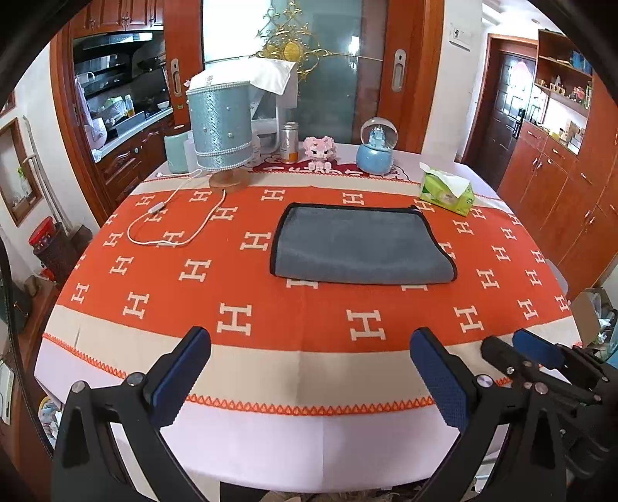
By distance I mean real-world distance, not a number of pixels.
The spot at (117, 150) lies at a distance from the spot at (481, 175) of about 3.872 metres.
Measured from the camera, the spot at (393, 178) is 0.585 metres away.
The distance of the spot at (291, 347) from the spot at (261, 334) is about 0.041 metres.
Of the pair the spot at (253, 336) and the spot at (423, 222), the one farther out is the spot at (423, 222).
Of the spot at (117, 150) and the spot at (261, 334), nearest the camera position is the spot at (261, 334).
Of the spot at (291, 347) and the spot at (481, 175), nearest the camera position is the spot at (291, 347).
